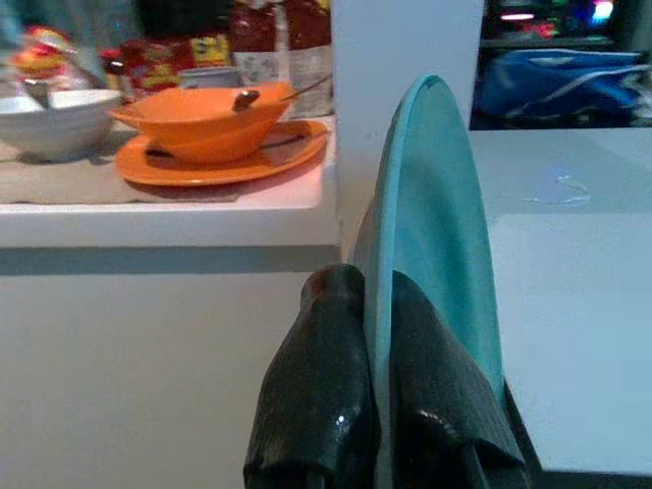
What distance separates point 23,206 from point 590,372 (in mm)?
427

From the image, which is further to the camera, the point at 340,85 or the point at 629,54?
the point at 629,54

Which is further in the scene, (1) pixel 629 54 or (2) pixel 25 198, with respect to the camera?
(1) pixel 629 54

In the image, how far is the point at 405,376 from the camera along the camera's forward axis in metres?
0.060

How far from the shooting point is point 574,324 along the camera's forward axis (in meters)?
0.276

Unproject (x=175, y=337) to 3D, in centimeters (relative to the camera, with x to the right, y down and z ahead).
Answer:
(-14.8, 9.0, 40.1)

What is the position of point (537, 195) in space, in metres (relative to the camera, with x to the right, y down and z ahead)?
(0.243, -0.058, 0.478)

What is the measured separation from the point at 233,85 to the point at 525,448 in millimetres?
498

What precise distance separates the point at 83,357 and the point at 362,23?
40.9 centimetres

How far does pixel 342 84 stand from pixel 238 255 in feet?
0.533

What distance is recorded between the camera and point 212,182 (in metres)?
0.331

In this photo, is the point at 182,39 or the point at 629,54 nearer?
the point at 182,39

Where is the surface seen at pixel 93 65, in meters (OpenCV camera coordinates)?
(-0.381, -0.290, 0.666)

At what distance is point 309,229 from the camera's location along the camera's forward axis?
0.319 metres

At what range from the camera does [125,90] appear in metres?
0.633

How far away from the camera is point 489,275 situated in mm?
228

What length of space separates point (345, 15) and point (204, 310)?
269mm

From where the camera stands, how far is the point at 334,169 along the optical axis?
0.293 m

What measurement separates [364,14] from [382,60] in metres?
0.027

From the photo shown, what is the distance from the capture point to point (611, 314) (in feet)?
0.934

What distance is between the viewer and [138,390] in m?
0.447

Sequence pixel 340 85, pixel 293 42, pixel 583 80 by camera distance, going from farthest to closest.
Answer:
pixel 583 80 > pixel 293 42 > pixel 340 85

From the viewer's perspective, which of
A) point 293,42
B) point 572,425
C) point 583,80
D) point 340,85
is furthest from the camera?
point 583,80
